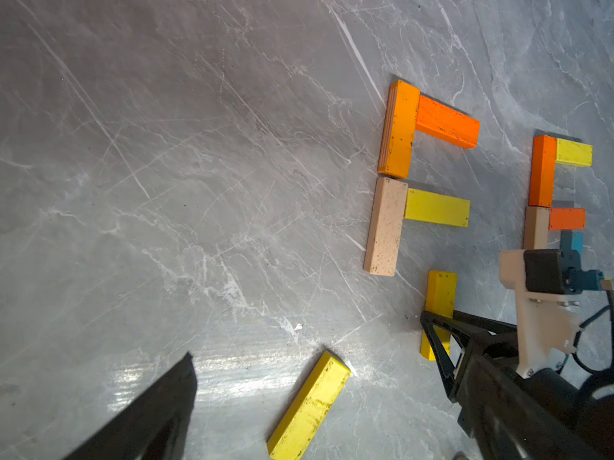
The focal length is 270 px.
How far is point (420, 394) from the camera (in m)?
0.308
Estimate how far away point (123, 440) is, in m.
0.060
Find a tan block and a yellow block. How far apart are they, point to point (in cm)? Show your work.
Tan block: at (385, 225), depth ≈ 26.5 cm
Yellow block: at (437, 206), depth ≈ 29.0 cm
Difference in the image plane ≈ 6.3 cm
Depth difference = 29.0 - 26.5 = 2.5 cm
Distance = sqrt(difference in the image plane^2 + depth difference^2) = sqrt(6.3^2 + 2.5^2) = 6.8 cm
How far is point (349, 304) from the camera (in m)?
0.267
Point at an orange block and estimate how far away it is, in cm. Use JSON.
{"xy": [399, 128], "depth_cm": 26.9}
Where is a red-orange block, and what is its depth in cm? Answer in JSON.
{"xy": [446, 122], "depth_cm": 29.3}
